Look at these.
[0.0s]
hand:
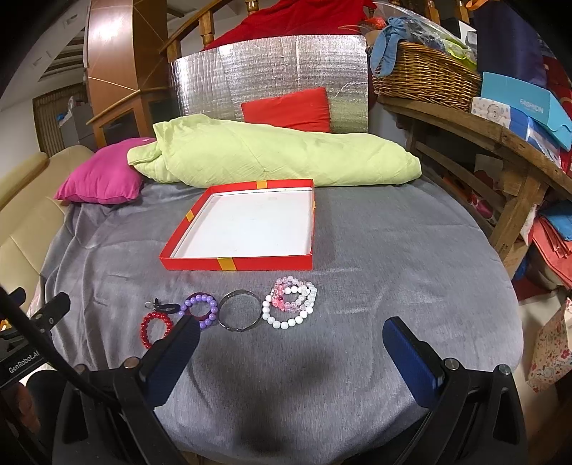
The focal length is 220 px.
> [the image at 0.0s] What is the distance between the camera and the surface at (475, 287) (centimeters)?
26.8 centimeters
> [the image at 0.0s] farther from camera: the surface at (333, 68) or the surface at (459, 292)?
the surface at (333, 68)
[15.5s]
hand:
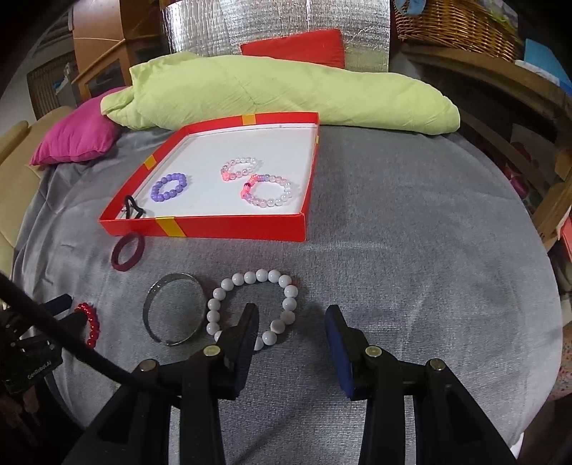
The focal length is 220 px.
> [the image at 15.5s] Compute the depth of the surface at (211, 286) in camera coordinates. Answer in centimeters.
16.8 centimeters
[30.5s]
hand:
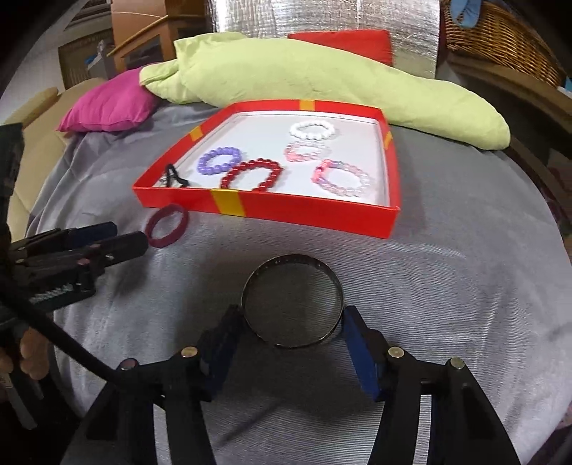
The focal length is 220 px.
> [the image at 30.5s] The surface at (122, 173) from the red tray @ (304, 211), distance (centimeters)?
34.7 centimeters
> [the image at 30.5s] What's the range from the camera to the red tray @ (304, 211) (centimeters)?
15.8 centimeters
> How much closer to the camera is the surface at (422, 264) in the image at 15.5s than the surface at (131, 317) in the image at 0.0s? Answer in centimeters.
14.6 centimeters
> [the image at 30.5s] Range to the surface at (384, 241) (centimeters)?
15.5 centimeters
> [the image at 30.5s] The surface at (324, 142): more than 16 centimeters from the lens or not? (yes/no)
yes
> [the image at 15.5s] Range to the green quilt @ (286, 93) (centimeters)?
32.2 centimeters
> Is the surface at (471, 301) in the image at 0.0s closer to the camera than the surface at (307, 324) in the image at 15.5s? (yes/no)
no
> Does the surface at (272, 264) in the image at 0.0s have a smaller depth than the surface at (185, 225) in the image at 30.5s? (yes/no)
no
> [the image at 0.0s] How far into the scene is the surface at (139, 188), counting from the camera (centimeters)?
62.0 centimeters
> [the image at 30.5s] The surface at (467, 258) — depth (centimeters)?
14.1 centimeters
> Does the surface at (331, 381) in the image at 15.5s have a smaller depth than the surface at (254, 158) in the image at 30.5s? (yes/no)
yes
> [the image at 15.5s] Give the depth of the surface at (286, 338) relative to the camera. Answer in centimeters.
13.9 centimeters
